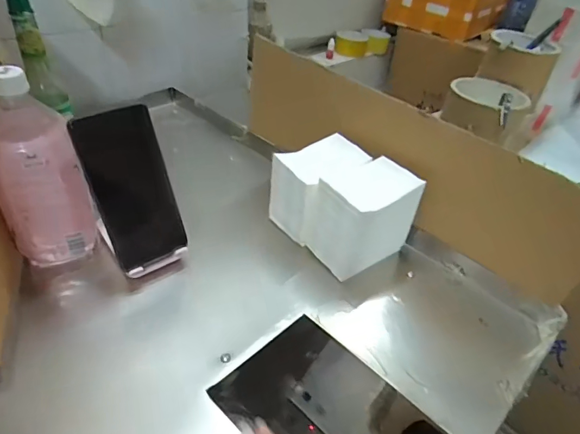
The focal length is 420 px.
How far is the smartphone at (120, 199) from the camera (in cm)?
43.5
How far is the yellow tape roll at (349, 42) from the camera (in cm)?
123.8
